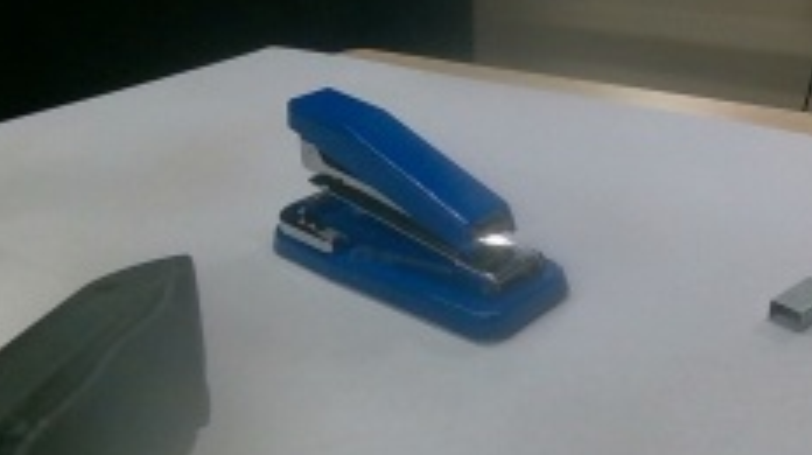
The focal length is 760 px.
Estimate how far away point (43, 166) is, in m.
0.459
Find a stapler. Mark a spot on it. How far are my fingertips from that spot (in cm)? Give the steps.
Where the fingertips would meet: at (545, 278), depth ≈ 11.2 cm
Stapler: at (400, 229), depth ≈ 29.5 cm
Forward = object depth − fingertip depth = 29.5 − 11.2 = 18.3 cm
Right of the fingertips ≈ -4.2 cm
Down from the fingertips ≈ -0.8 cm
Total distance = √(forward² + right² + down²) = √(18.3² + (-4.2)² + (-0.8)²) = 18.8 cm
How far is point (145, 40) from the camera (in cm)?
97.8
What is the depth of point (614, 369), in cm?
24.7
